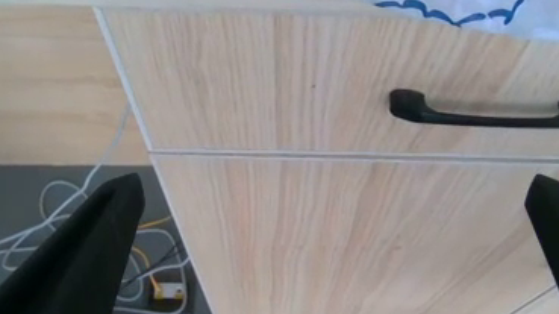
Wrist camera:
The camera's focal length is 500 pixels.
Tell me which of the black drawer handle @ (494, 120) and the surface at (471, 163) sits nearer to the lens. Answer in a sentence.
The black drawer handle @ (494, 120) is nearer the lens.
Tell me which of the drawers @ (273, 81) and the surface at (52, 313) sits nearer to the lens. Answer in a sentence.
The surface at (52, 313) is nearer the lens.
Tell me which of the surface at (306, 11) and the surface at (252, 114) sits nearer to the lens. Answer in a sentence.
The surface at (306, 11) is nearer the lens.
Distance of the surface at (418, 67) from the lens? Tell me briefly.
Roughly 29 cm from the viewpoint.
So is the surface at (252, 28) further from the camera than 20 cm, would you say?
Yes
